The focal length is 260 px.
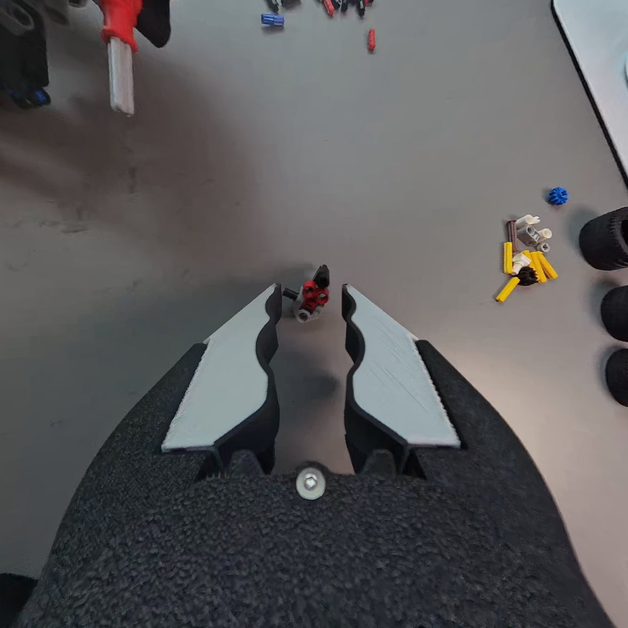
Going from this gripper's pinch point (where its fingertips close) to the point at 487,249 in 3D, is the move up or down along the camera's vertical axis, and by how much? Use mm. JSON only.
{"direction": "up", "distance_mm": 33}

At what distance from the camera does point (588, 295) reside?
201mm

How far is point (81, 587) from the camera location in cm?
4.0

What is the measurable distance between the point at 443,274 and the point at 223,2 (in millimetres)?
241

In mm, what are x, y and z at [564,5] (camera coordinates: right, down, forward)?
(227, -280, 239)

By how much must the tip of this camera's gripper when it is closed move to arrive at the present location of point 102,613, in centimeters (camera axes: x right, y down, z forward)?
(-3.0, 5.7, -11.5)

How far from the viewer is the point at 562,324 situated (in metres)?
0.19

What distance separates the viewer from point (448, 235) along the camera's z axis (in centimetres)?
18.7

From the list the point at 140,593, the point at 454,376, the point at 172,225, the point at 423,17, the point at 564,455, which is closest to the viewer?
the point at 140,593

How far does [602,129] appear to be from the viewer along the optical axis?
230 mm

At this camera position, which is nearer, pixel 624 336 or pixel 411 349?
pixel 411 349

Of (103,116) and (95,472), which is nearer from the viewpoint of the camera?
(95,472)

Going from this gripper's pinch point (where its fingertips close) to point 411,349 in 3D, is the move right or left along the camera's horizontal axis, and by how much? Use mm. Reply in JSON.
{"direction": "right", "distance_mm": 34}

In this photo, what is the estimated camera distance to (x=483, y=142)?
0.672 ft

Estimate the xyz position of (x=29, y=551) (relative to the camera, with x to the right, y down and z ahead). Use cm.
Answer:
(-13.0, 10.9, 12.1)

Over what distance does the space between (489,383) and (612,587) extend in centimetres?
15.0

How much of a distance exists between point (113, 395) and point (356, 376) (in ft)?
0.43

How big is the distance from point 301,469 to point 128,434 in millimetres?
108

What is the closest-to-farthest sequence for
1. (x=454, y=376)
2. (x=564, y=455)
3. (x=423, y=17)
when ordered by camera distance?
(x=454, y=376)
(x=564, y=455)
(x=423, y=17)

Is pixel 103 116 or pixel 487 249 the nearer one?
pixel 103 116

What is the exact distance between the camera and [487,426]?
0.07 metres

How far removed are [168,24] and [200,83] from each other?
0.08 metres

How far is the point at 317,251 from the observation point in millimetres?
168

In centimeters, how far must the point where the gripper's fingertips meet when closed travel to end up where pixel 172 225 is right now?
9.1

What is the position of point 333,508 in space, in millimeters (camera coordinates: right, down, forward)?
(4, 36, 48)

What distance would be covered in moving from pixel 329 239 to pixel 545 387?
18.1cm

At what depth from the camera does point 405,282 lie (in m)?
0.18
